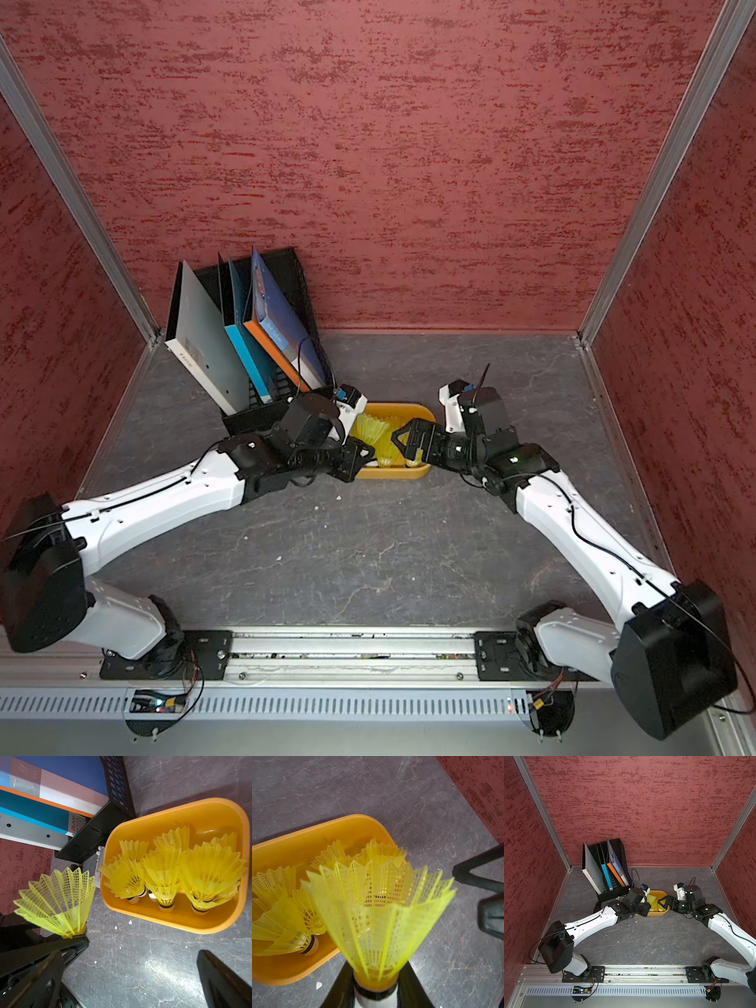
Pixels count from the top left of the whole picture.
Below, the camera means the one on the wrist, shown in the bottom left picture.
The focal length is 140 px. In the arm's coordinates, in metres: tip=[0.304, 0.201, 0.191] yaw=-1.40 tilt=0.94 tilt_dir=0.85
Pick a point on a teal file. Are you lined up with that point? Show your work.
Teal file: at (17, 805)
Where the gripper would land if it went straight down: (203, 933)
Error right in the image ≈ -0.276 m
Error up in the image ≈ 0.230 m
Image right, in the arm's axes = (cos(yaw), sin(yaw)) = (cos(-1.40), sin(-1.40)) = (0.170, -0.985)
Image up, in the arm's axes = (-sin(yaw), cos(yaw)) = (0.985, 0.170)
Move = error right × image right + error up × image up = -0.276 × (0.170, -0.985) + 0.230 × (0.985, 0.170) = (0.180, 0.311) m
Goal = tip + move = (0.304, 0.201) + (0.180, 0.311) = (0.484, 0.512) m
Length of the move = √(0.180² + 0.311²) = 0.359 m
Lined up (within 0.02 m)? 0.359 ≥ 0.02, so no
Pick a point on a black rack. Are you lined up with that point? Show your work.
Black rack: at (118, 782)
Where the gripper would land if it went straight down: (203, 933)
Error right in the image ≈ -0.146 m
Error up in the image ≈ 0.323 m
Image right, in the arm's axes = (cos(yaw), sin(yaw)) = (cos(-1.40), sin(-1.40)) = (0.170, -0.985)
Image up, in the arm's axes = (-sin(yaw), cos(yaw)) = (0.985, 0.170)
Move = error right × image right + error up × image up = -0.146 × (0.170, -0.985) + 0.323 × (0.985, 0.170) = (0.293, 0.199) m
Goal = tip + move = (0.304, 0.201) + (0.293, 0.199) = (0.597, 0.400) m
Length of the move = √(0.293² + 0.199²) = 0.354 m
Lined up (within 0.02 m)? 0.354 ≥ 0.02, so no
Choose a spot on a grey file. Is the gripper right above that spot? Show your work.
Grey file: at (22, 831)
Where the gripper would land if it went straight down: (203, 933)
Error right in the image ≈ -0.361 m
Error up in the image ≈ 0.220 m
Image right, in the arm's axes = (cos(yaw), sin(yaw)) = (cos(-1.40), sin(-1.40)) = (0.170, -0.985)
Image up, in the arm's axes = (-sin(yaw), cos(yaw)) = (0.985, 0.170)
Move = error right × image right + error up × image up = -0.361 × (0.170, -0.985) + 0.220 × (0.985, 0.170) = (0.155, 0.393) m
Goal = tip + move = (0.304, 0.201) + (0.155, 0.393) = (0.459, 0.594) m
Length of the move = √(0.155² + 0.393²) = 0.422 m
Lined up (within 0.02 m)? 0.422 ≥ 0.02, so no
